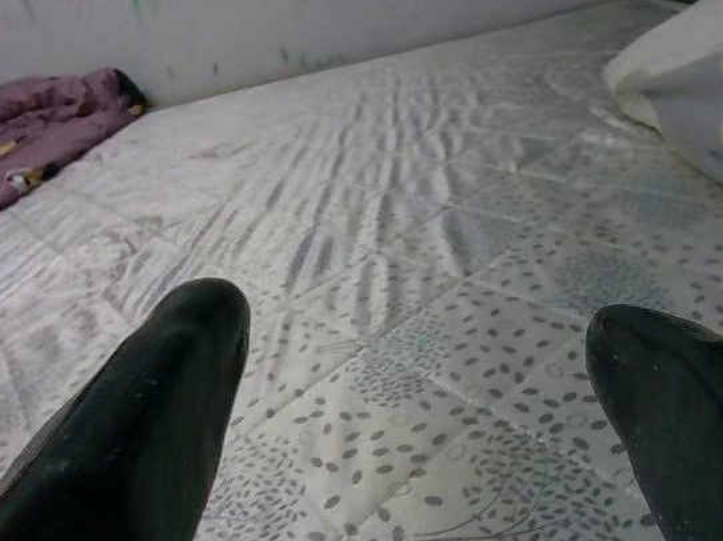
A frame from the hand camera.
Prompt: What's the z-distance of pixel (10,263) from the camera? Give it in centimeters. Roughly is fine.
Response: 71 cm

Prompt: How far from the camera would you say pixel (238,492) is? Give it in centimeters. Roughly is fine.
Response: 29 cm

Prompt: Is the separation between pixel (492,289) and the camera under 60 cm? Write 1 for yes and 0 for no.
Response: 1

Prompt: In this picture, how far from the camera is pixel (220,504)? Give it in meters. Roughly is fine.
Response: 0.29 m

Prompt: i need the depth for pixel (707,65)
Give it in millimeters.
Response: 418 mm

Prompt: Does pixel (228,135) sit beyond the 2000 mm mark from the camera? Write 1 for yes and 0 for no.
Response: 0

